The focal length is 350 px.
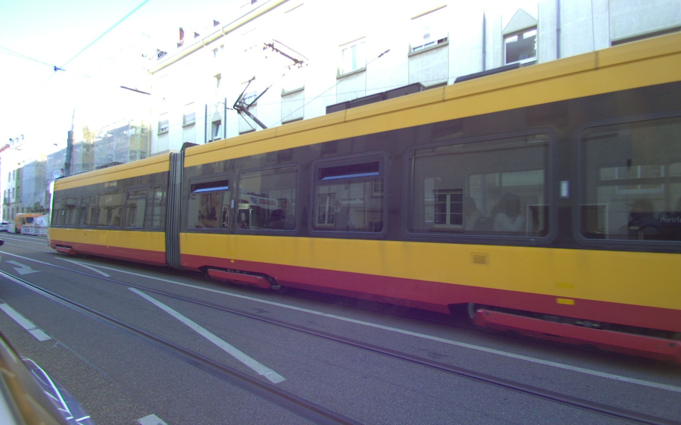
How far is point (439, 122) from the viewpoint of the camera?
15.4 ft

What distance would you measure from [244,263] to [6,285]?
18.9 ft

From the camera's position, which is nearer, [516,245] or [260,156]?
[516,245]

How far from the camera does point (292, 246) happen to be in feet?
20.7

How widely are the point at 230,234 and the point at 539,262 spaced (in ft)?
18.9

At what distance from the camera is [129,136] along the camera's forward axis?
29541 millimetres

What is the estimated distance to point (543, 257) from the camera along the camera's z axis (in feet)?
12.9

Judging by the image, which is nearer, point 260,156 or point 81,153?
point 260,156

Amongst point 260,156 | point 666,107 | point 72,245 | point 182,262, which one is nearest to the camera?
point 666,107

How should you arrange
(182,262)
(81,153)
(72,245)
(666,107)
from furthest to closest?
(81,153) > (72,245) > (182,262) > (666,107)

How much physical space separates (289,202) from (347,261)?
1.77 m

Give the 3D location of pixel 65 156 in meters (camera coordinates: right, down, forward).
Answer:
(-31.25, -6.16, 39.83)

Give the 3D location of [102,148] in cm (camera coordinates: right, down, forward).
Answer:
(-2231, -585, 3297)

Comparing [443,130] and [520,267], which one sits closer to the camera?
[520,267]

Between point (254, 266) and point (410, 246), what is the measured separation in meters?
3.38

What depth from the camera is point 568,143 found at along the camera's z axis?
18.6 ft

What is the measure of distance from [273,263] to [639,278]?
5.20 metres

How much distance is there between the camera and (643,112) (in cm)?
347

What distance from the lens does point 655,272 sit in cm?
338

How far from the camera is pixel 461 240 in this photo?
4.45 m

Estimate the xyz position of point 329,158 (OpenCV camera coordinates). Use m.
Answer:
(-0.18, -0.87, 5.83)

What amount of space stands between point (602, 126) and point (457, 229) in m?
1.84

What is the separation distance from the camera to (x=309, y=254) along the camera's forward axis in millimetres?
6071
